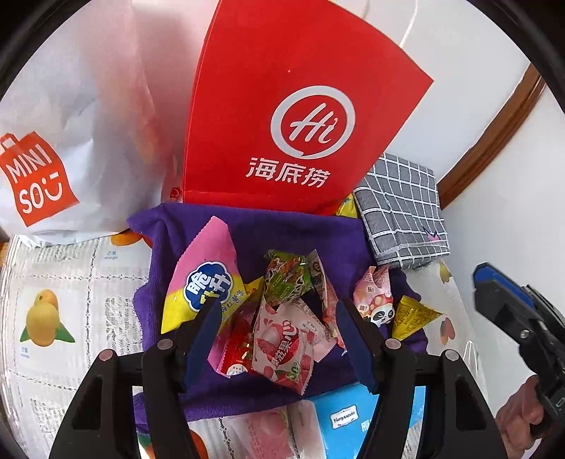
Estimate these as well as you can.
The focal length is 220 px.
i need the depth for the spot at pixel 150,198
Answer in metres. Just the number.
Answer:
0.206
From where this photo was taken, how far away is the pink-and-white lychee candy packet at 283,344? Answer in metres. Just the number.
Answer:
0.166
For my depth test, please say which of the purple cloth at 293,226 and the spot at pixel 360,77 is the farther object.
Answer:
purple cloth at 293,226
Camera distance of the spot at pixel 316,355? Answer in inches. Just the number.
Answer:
7.7
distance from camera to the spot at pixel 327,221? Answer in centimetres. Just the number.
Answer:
29.8
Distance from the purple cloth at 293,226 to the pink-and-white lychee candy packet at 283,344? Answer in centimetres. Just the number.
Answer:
15.9
